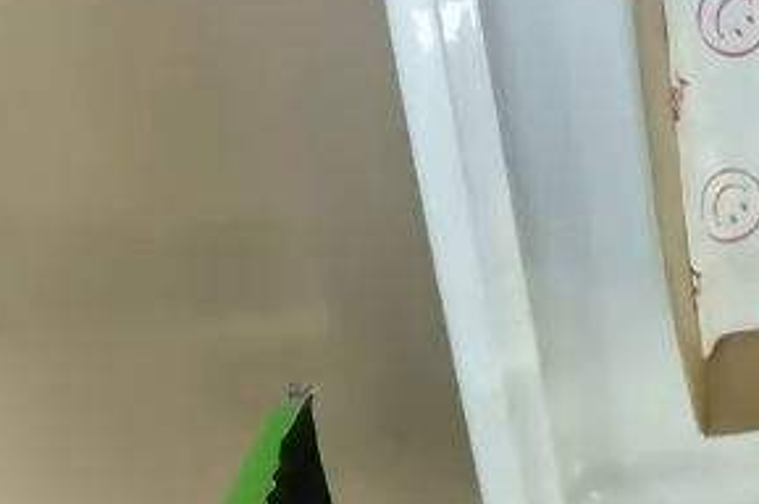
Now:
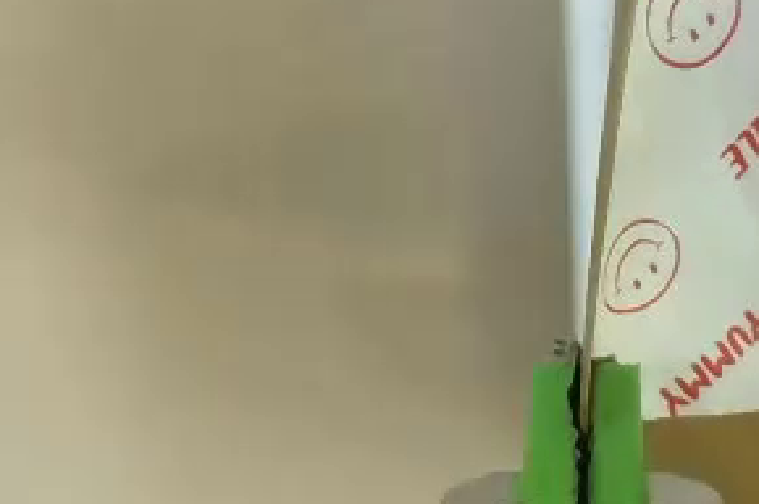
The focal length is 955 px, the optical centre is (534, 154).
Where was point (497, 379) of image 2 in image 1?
[394, 441]
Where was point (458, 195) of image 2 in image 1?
[311, 238]
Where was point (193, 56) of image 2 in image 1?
[10, 121]
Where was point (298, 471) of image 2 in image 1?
out of view
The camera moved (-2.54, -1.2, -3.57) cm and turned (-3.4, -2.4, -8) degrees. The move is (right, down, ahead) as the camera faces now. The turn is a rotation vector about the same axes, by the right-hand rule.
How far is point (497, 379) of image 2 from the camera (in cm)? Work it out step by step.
In image 1: (394, 441)
Lens distortion: too large to triangulate
Depth by eye ≈ 29.2 cm
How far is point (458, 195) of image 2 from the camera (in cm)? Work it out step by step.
In image 1: (311, 238)
Lens distortion: small
With the camera's turn undone = (311, 238) rotated by (3.4, 2.4, 8) degrees = (348, 152)
Parallax in x = 348 - 458 = -110 px
Pixels from centre = 348 - 534 = -186 px
Depth = (focal length × move right - pixels from centre × move ahead) / parallax = (955 × (-2.54) - (-186) × (-3.57)) / (-110) = (-2425.7 - 664.02) / (-110) = -3089.72 / (-110) = 28.1 cm
